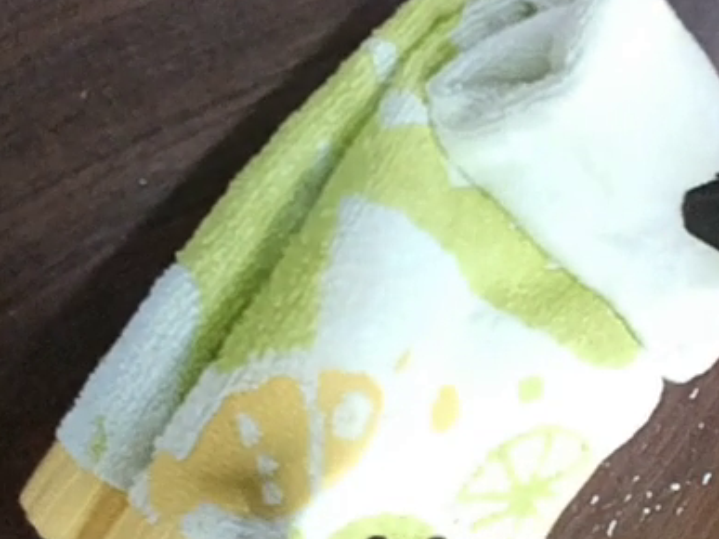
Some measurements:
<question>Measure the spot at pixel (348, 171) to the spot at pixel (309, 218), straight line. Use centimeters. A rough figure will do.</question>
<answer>1 cm</answer>
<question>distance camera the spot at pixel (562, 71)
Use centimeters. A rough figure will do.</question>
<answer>12 cm</answer>
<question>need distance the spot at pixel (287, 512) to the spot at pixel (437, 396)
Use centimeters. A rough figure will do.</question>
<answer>4 cm</answer>
